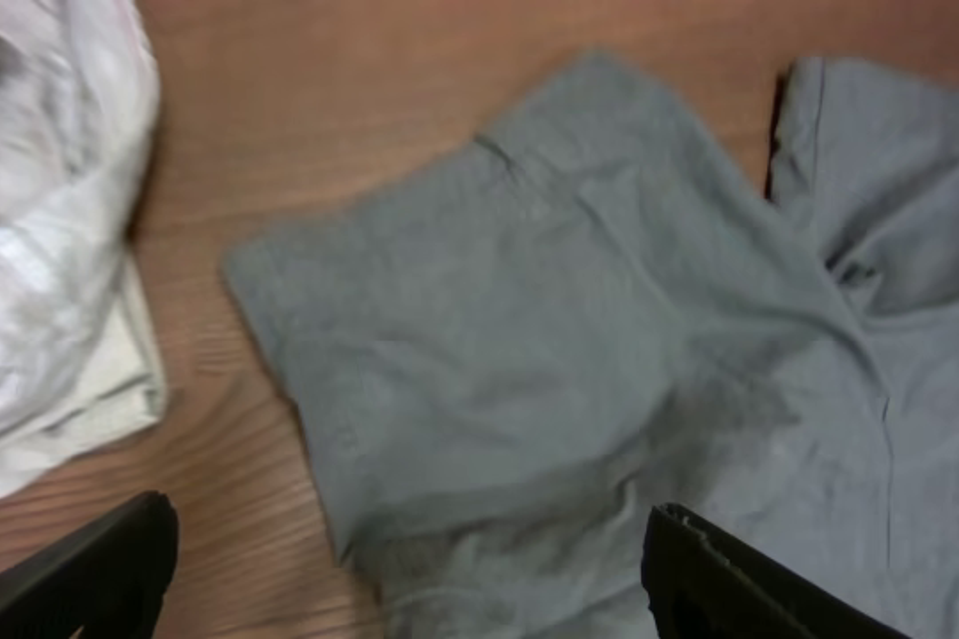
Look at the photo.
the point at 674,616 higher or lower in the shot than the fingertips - Lower.
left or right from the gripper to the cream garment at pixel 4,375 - Left.
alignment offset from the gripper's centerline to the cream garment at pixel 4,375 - Left: 161 mm / down: 46 mm.
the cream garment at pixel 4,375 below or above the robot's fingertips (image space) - Above.
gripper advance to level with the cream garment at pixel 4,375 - 122 mm.
